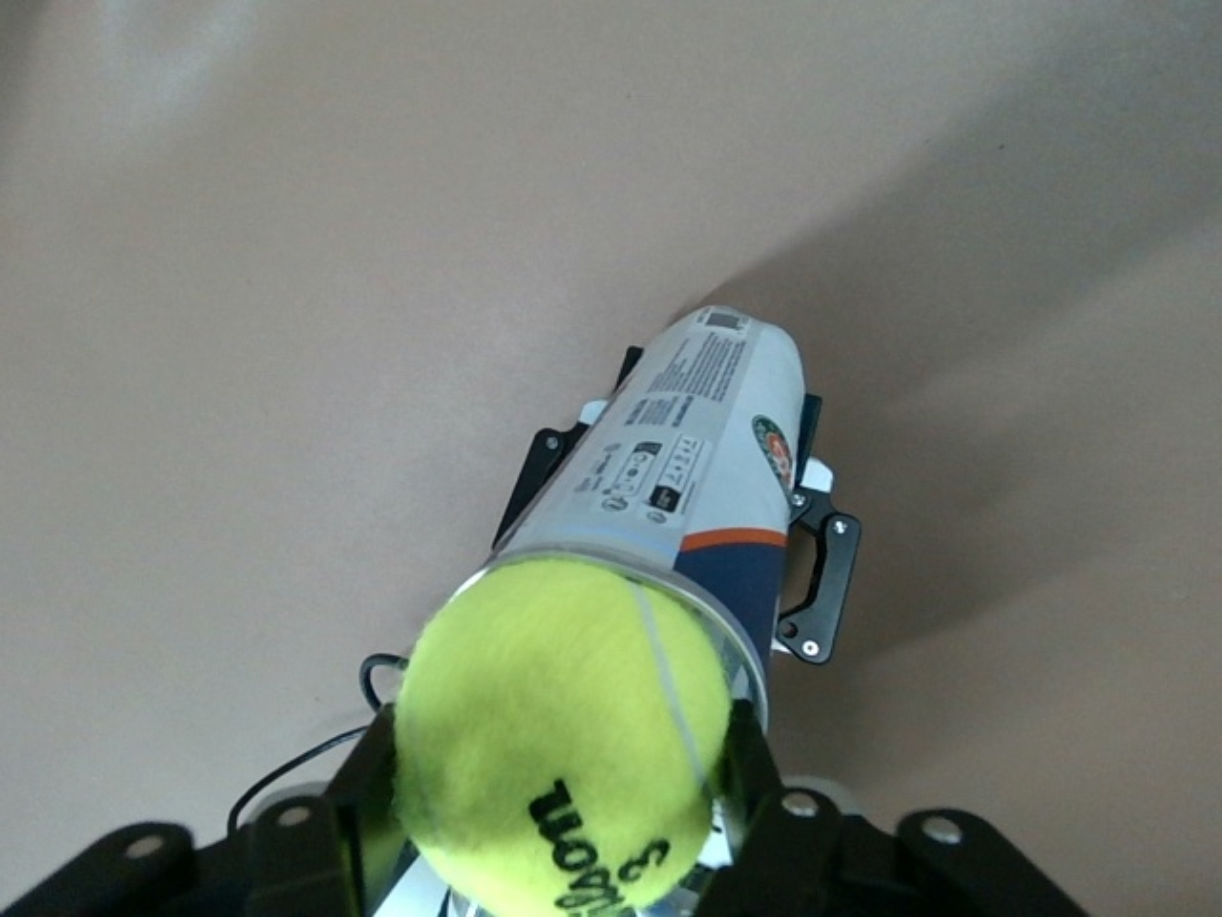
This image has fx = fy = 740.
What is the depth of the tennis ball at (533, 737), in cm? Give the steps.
Actual span ~ 5.9 cm
Edges: (396, 737), (722, 737)
Span in pixels = 722 - 396 = 326 px
Distance from the camera = focal length * actual span / span in pixels = 740 * 5.9 / 326 = 13.4 cm
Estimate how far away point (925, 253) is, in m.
0.293
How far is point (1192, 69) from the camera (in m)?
0.247
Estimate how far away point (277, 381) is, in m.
0.406
